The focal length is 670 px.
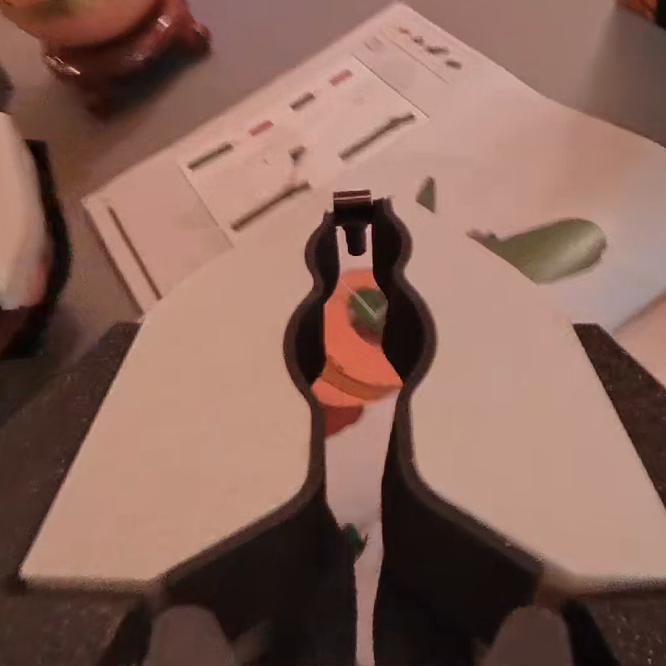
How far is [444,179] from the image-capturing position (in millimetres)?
249

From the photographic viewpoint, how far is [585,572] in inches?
2.57

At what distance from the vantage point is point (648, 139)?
0.763 feet

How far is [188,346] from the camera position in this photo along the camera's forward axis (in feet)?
0.301

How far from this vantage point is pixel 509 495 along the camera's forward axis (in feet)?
0.237

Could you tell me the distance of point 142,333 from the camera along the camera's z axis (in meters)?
0.094

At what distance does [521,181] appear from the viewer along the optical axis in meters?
0.233

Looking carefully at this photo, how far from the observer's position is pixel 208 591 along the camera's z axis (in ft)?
0.227

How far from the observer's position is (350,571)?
191 millimetres
